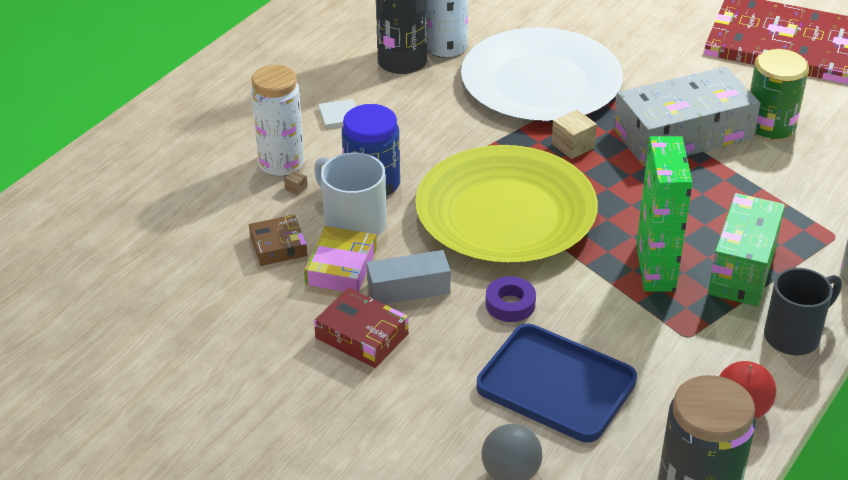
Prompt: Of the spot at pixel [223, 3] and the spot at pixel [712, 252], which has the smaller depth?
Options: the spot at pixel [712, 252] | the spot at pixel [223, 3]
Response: the spot at pixel [712, 252]

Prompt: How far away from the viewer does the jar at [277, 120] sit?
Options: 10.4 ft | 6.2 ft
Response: 6.2 ft

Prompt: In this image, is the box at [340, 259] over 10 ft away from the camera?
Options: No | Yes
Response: No

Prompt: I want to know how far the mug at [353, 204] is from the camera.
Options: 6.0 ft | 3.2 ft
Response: 6.0 ft

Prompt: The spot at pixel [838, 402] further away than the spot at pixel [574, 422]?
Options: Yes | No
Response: Yes

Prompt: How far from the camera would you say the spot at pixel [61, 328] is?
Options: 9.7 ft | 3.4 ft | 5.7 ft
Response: 5.7 ft

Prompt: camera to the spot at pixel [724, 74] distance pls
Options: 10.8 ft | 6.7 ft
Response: 6.7 ft

